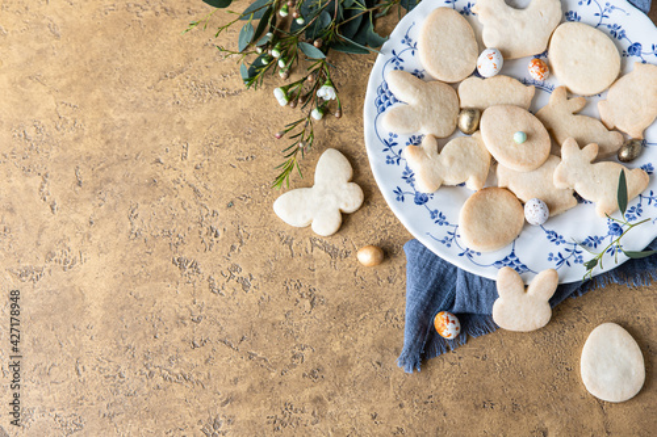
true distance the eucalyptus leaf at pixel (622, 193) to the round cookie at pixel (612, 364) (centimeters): 15.3
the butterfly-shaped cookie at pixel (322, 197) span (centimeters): 7.0
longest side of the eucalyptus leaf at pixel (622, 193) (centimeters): 3.4
